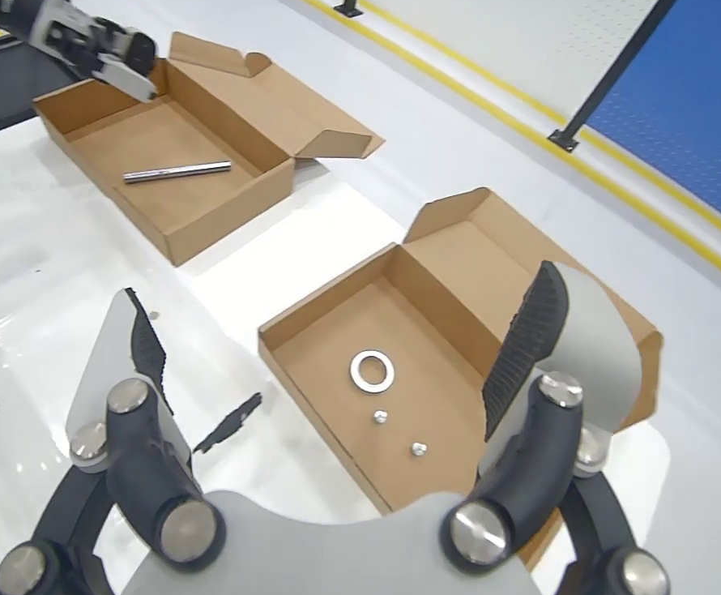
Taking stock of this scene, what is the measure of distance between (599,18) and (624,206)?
80.0 cm

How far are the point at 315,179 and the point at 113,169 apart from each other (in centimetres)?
29.7

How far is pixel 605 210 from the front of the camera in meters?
1.661

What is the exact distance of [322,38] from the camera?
73.62 inches

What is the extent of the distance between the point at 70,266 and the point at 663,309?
180.0cm

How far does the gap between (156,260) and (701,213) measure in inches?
81.38

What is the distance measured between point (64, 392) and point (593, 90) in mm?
1942

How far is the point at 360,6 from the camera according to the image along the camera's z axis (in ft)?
6.272

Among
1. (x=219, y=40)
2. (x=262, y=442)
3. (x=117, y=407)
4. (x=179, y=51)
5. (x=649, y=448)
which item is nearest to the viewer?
(x=117, y=407)

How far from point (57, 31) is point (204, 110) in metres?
0.281

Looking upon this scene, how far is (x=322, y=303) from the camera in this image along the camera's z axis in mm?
457

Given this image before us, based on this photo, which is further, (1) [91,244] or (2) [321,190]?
(2) [321,190]

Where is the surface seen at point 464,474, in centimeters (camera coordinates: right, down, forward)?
(10.7, 18.8, 43.6)

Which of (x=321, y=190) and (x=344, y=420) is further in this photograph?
(x=321, y=190)

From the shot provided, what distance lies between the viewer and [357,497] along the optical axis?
40.8 cm

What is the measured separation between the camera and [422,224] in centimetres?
52.2

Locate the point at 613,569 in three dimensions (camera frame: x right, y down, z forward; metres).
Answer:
(0.042, 0.046, 0.069)

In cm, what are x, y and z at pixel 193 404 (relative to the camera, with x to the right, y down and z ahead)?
(-17.5, 11.3, 41.3)

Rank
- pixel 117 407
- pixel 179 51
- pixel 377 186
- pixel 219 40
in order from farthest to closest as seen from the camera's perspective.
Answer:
pixel 219 40 → pixel 377 186 → pixel 179 51 → pixel 117 407

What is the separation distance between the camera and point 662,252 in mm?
1606

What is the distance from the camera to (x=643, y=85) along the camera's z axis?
1.398 meters

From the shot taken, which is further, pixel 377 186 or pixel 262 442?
pixel 377 186

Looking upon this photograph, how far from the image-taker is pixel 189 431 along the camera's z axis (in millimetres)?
402
